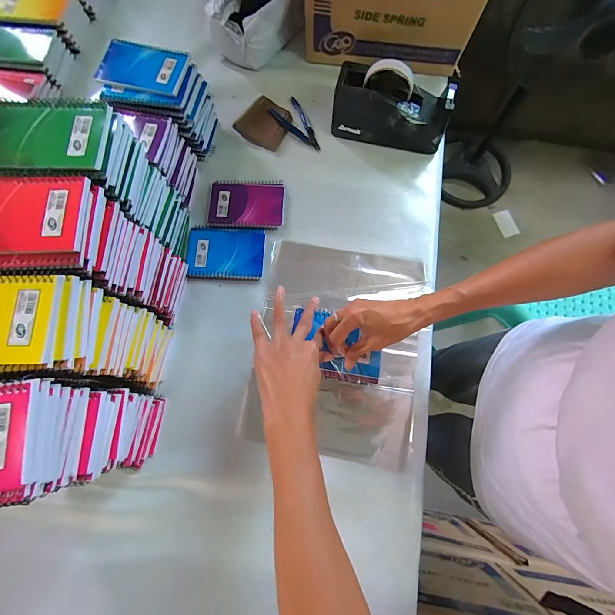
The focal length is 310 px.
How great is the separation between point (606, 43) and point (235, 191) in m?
1.07

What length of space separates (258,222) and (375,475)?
0.44 m

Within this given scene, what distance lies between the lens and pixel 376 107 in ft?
1.70

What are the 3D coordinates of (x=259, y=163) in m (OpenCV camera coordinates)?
(-0.091, -0.273, 0.583)

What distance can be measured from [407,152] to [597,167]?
1710 mm

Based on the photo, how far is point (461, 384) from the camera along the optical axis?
0.64 metres

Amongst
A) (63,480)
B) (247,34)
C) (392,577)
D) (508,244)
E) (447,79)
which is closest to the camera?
(63,480)

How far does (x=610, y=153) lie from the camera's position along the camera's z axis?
154.5 centimetres

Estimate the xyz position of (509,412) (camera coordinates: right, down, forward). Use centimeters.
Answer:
(24.9, 12.9, 38.0)

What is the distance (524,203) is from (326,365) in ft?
5.50

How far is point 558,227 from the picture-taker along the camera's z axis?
1.51 metres

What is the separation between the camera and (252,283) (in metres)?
0.52

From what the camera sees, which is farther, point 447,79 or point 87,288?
point 447,79

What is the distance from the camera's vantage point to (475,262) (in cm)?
144.3

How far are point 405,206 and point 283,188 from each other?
0.740ft

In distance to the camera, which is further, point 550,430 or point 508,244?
point 508,244

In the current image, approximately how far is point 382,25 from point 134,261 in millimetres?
605

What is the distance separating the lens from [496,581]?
65.1 centimetres

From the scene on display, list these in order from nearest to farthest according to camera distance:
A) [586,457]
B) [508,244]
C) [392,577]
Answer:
[586,457], [392,577], [508,244]

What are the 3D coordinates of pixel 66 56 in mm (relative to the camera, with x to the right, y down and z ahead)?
(-488, -507, 622)

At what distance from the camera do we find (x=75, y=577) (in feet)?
1.39

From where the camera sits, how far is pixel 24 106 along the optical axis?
13.33 inches

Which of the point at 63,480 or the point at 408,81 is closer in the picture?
the point at 63,480
